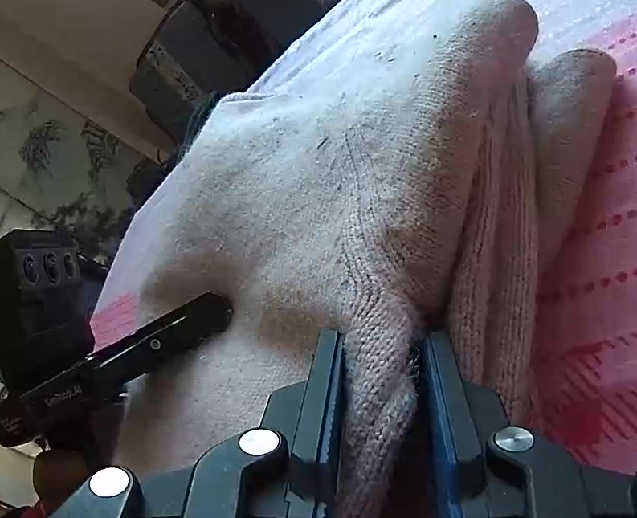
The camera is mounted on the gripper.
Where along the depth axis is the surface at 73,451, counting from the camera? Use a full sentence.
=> In this image, the depth of the surface at 73,451 is roughly 9.2 inches.
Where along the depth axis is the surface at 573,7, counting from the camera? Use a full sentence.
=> In this image, the depth of the surface at 573,7 is roughly 7.4 inches.
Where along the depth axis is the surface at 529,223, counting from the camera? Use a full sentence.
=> In this image, the depth of the surface at 529,223 is roughly 5.4 inches.
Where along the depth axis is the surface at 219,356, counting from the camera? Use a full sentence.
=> In this image, the depth of the surface at 219,356 is roughly 7.8 inches.
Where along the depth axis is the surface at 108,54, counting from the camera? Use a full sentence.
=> In this image, the depth of the surface at 108,54 is roughly 76.7 inches.
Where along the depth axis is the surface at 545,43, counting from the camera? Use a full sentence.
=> In this image, the depth of the surface at 545,43 is roughly 7.7 inches.
